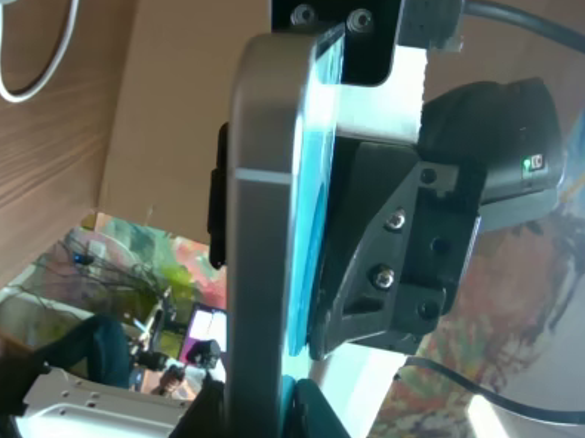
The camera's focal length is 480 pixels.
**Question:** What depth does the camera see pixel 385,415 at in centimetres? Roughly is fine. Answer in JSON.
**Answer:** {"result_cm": 284}

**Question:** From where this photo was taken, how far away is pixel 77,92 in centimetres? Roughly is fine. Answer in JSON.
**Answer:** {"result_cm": 70}

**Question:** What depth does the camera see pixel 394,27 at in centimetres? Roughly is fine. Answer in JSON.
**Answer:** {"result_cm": 15}

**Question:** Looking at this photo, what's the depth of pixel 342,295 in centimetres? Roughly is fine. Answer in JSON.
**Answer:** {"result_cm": 12}

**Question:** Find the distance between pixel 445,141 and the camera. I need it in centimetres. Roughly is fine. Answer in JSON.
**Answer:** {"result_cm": 23}

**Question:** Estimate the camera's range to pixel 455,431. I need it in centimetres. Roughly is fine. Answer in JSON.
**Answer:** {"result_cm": 287}

